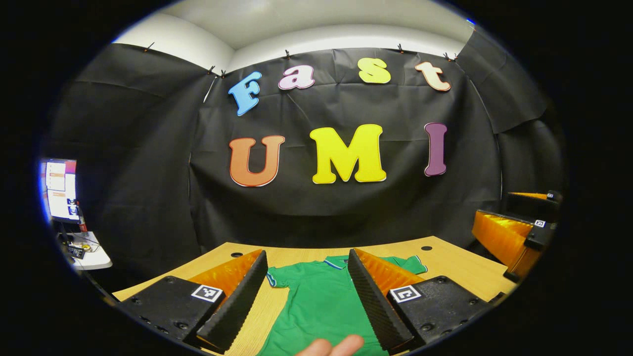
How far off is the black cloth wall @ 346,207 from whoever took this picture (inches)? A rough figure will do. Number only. 27
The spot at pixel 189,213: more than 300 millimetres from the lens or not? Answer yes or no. Yes
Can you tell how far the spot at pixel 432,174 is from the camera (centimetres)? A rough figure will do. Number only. 63
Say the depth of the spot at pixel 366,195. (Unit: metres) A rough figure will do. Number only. 0.69
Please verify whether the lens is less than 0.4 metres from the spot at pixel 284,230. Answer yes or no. No
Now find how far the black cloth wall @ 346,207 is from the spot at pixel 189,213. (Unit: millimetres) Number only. 911
